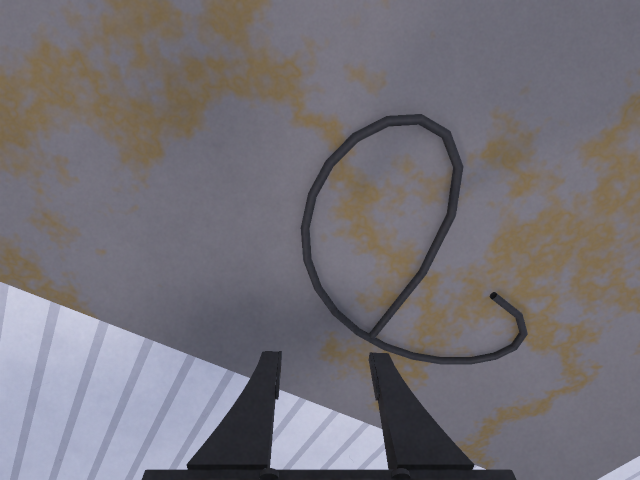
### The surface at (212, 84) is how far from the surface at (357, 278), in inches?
~4.5 in

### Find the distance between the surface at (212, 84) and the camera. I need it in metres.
It's 0.149 m away.

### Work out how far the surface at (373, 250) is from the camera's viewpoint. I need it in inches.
Looks like 7.5 in.

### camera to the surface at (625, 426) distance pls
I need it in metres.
It's 0.270 m away.

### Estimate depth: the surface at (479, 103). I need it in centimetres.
Looks like 15.5 cm.

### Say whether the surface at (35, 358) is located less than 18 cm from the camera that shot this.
No.

